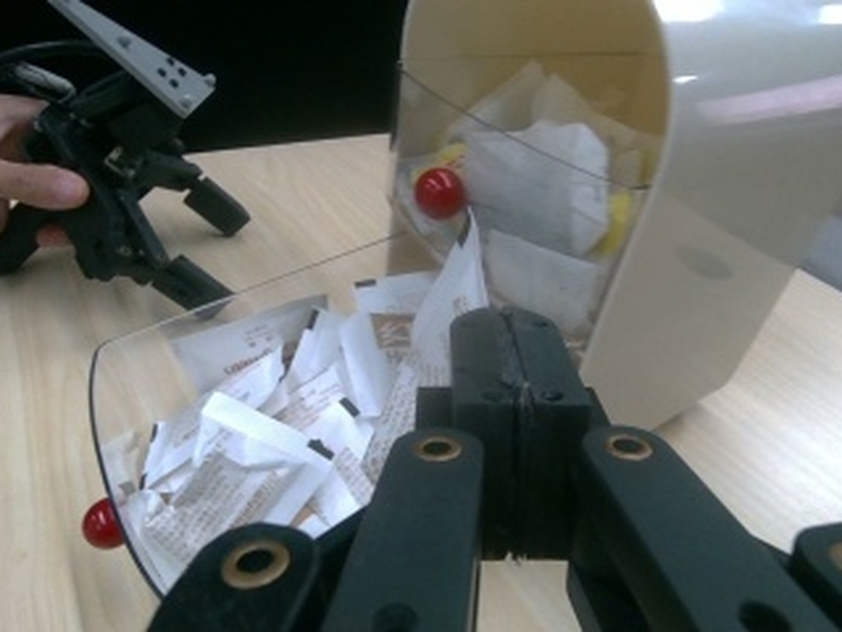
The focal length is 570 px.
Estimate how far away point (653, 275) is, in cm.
18.1
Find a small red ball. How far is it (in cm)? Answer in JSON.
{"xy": [438, 188], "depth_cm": 18.8}
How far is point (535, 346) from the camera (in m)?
0.097
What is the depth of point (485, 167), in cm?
18.5
